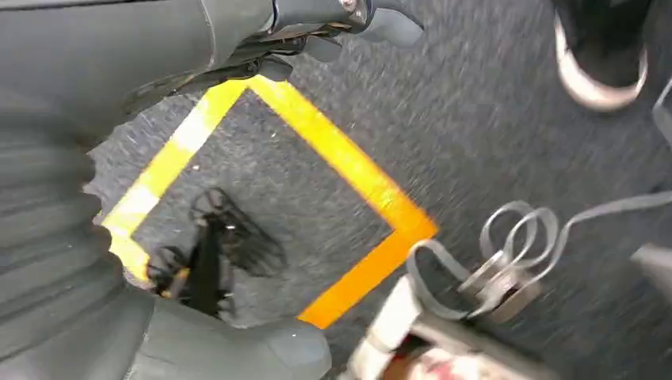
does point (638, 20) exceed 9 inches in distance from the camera Yes
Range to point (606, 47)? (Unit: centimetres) About 53.6 centimetres
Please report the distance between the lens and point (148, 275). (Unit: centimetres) About 77.8 centimetres
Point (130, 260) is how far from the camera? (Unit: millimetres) About 782 millimetres
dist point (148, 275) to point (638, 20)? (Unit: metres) About 1.044 metres
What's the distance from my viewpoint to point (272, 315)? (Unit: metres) About 0.782 metres
